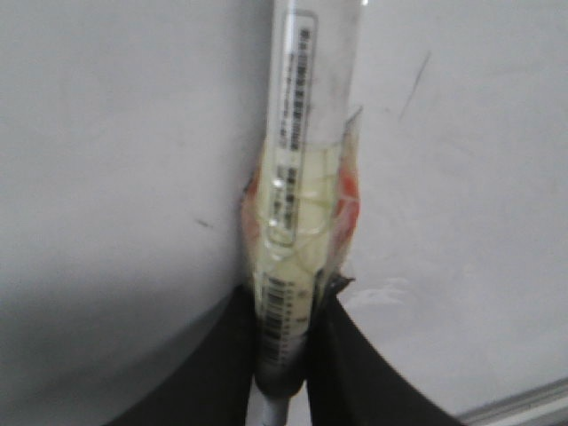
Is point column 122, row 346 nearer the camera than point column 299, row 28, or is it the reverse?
I'd say point column 299, row 28.
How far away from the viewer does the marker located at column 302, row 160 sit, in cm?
That's 8.1 cm.
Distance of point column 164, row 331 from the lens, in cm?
Around 11.4 cm.
